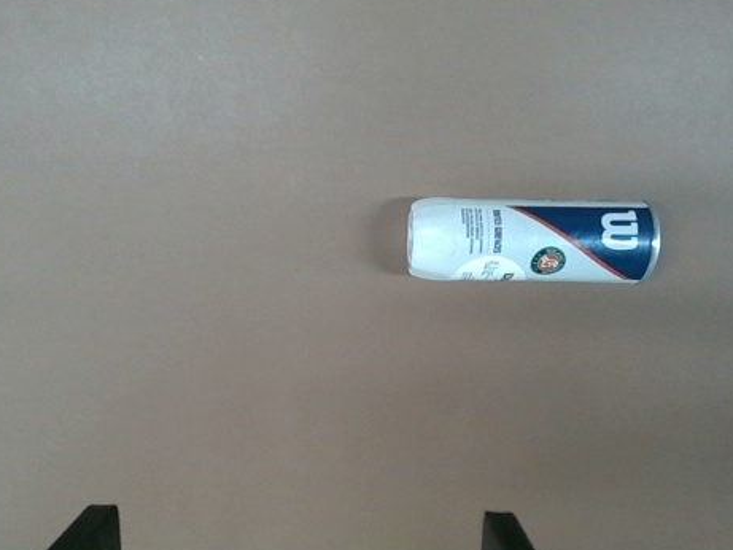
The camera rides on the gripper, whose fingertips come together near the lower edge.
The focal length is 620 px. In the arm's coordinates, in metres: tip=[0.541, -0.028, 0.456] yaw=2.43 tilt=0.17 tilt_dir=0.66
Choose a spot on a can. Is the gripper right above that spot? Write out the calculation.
Can: at (460, 239)
Where the gripper would land: (345, 256)
Offset right in the picture ≈ 0.101 m
Offset up in the picture ≈ 0.025 m
Picture right, in the arm's axes = (cos(yaw), sin(yaw)) = (cos(2.43), sin(2.43)) = (-0.757, 0.653)
Picture up, in the arm's axes = (-sin(yaw), cos(yaw)) = (-0.653, -0.757)
Move = offset right * picture right + offset up * picture up = 0.101 * (-0.757, 0.653) + 0.025 * (-0.653, -0.757) = (-0.093, 0.047) m
Goal = tip + move = (0.541, -0.028) + (-0.093, 0.047) = (0.448, 0.019) m
Length of the move = sqrt((-0.093)^2 + 0.047^2) = 0.104 m
Lined up (within 0.02 m)? 0.104 >= 0.02, so no
